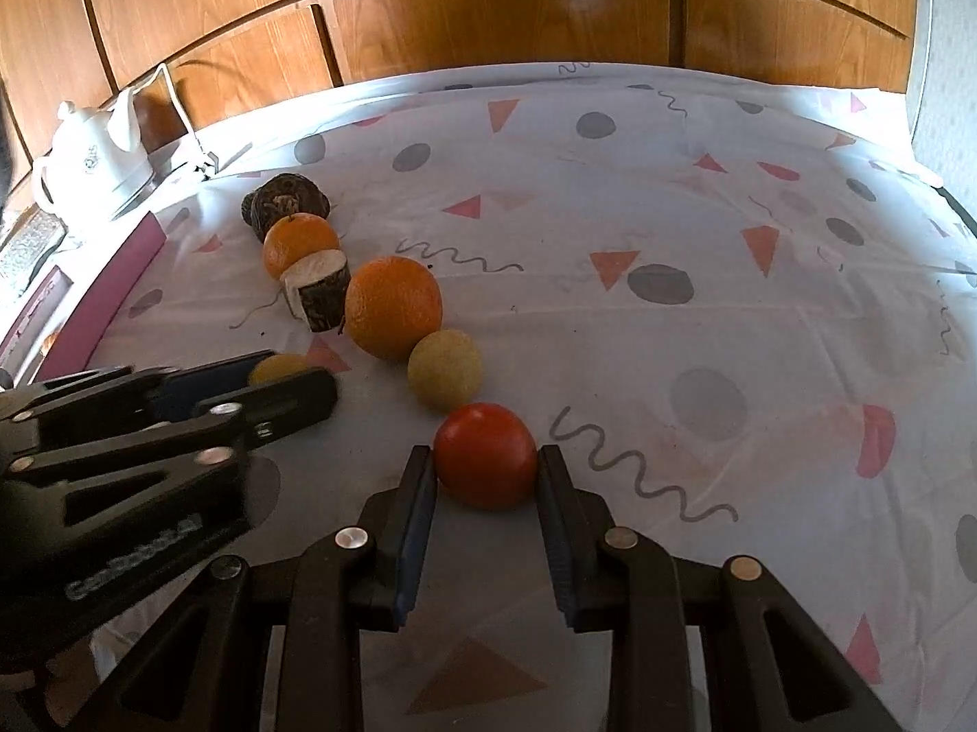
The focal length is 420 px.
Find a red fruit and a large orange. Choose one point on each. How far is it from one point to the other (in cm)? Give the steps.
Red fruit: pixel (484, 449), depth ≈ 11.1 cm
Large orange: pixel (392, 301), depth ≈ 14.4 cm
Offset across the image ≈ 5.4 cm
Depth offset = 14.4 - 11.1 = 3.3 cm
Total distance = √(offset across the image² + depth offset²) = √(5.4² + 3.3²) = 6.3 cm
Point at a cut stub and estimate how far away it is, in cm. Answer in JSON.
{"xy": [316, 285], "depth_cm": 16.4}
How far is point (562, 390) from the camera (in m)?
0.145
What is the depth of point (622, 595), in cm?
6.6
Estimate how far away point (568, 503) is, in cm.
9.1
